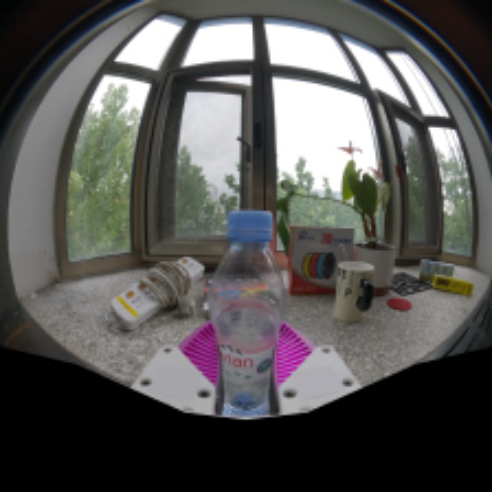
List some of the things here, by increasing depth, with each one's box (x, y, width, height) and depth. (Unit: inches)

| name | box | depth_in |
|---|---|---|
| white mug | [334, 261, 39, 62] | 14.0 |
| white power strip | [110, 257, 94, 72] | 14.4 |
| red round coaster | [387, 299, 26, 13] | 15.8 |
| potted plant | [277, 143, 118, 151] | 19.1 |
| red cardboard box | [288, 226, 66, 68] | 21.6 |

